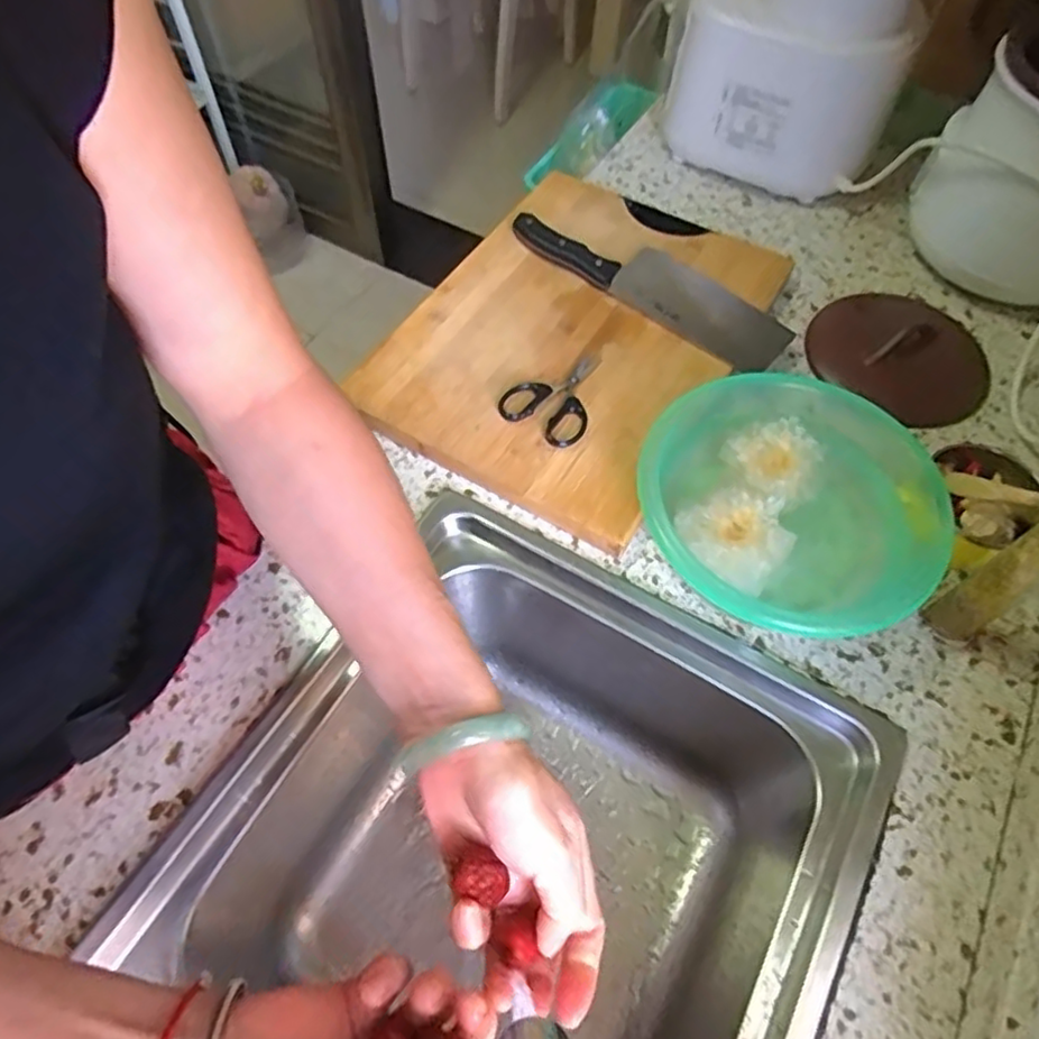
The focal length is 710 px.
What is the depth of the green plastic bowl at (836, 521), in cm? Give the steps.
Edges: (639, 505), (952, 505)
Actual size: about 24.6 cm
Size in pixels = 952 - 639 = 313 px
Distance = focal length * actual size / size in pixels = 710 * 24.6 / 313 = 55.8 cm
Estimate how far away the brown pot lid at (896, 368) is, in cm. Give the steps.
Edges: (819, 310), (984, 402)
Actual size: about 18.3 cm
Size in pixels = sqrt((984 - 819)^2 + (402 - 310)^2) = 189 px
Distance = focal length * actual size / size in pixels = 710 * 18.3 / 189 = 68.7 cm
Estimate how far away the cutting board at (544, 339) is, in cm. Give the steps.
Edges: (616, 192), (449, 471)
Actual size: about 31.4 cm
Size in pixels = sqrt((616 - 449)^2 + (471 - 192)^2) = 325 px
Distance = focal length * actual size / size in pixels = 710 * 31.4 / 325 = 68.6 cm
